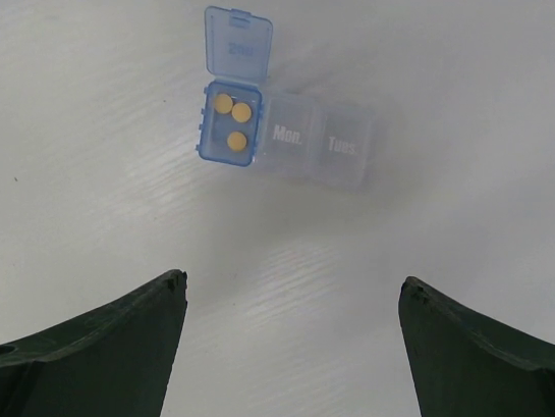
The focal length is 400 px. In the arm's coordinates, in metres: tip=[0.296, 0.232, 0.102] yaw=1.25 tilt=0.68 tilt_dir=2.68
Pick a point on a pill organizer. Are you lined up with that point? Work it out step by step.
Pill organizer: pixel (254, 126)
Spot straight below the gripper: (276, 235)
Offset right in the picture ~ -0.012 m
Offset up in the picture ~ 0.061 m
Picture right, in the arm's axes = (cos(yaw), sin(yaw)) = (cos(1.25), sin(1.25)) = (0.315, 0.949)
Picture up, in the arm's axes = (-sin(yaw), cos(yaw)) = (-0.949, 0.315)
Move = offset right * picture right + offset up * picture up = -0.012 * (0.315, 0.949) + 0.061 * (-0.949, 0.315) = (-0.062, 0.008) m
Target = tip + move = (0.296, 0.232) + (-0.062, 0.008) = (0.234, 0.240) m
Distance to move = sqrt((-0.062)**2 + 0.008**2) = 0.063 m
Lined up (within 0.02 m)? 0.063 >= 0.02, so no
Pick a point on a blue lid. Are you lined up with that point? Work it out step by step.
Blue lid: pixel (238, 36)
Spot straight below the gripper: (276, 235)
Offset right in the picture ~ -0.018 m
Offset up in the picture ~ 0.095 m
Picture right, in the arm's axes = (cos(yaw), sin(yaw)) = (cos(1.25), sin(1.25)) = (0.315, 0.949)
Picture up, in the arm's axes = (-sin(yaw), cos(yaw)) = (-0.949, 0.315)
Move = offset right * picture right + offset up * picture up = -0.018 * (0.315, 0.949) + 0.095 * (-0.949, 0.315) = (-0.096, 0.013) m
Target = tip + move = (0.296, 0.232) + (-0.096, 0.013) = (0.200, 0.245) m
Distance to move = sqrt((-0.096)**2 + 0.013**2) = 0.097 m
Lined up (within 0.02 m)? 0.097 >= 0.02, so no
